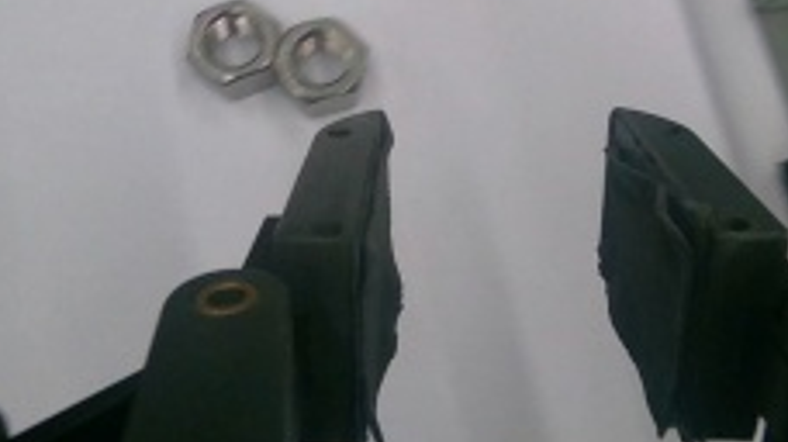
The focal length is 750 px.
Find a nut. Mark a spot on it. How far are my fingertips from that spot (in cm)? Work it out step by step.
Where the fingertips would meet: pixel (493, 167), depth ~ 11.2 cm
Nut: pixel (319, 60), depth ~ 19.4 cm
Forward = object depth - fingertip depth = 19.4 - 11.2 = 8.2 cm
Right of the fingertips ~ -3.8 cm
Down from the fingertips ~ -2.3 cm
Distance = sqrt(forward**2 + right**2 + down**2) = sqrt(8.2**2 + (-3.8)**2 + (-2.3)**2) = 9.3 cm
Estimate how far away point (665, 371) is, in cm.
7.4
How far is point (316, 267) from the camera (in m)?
0.073
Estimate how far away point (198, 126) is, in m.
0.186
